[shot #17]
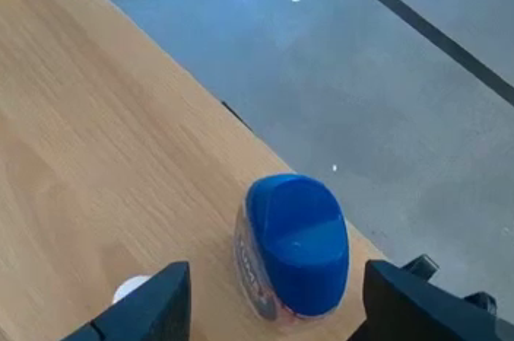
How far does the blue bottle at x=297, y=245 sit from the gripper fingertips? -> Distance is 9.4 centimetres.
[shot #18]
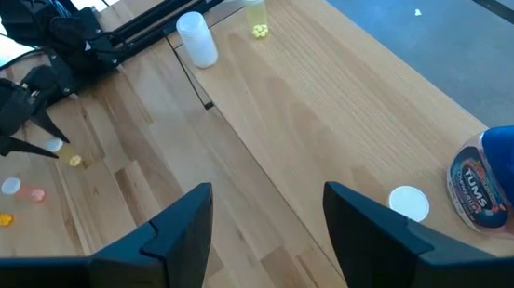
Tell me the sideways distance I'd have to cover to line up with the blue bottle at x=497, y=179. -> 15.7 centimetres right, more or less.
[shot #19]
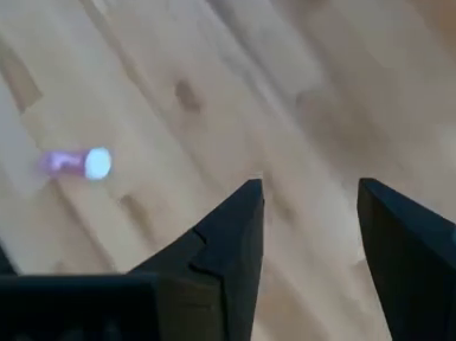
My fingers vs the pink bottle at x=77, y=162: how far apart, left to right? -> Looks like 20.2 centimetres left.
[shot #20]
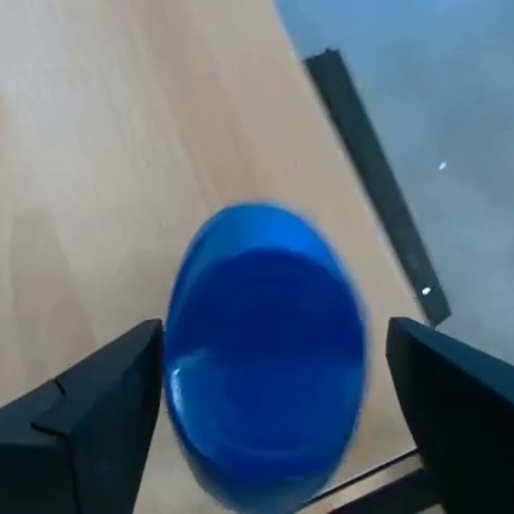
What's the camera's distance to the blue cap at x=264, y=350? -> About 8.4 centimetres.
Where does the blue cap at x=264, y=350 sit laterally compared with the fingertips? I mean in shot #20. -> 0.6 centimetres left.
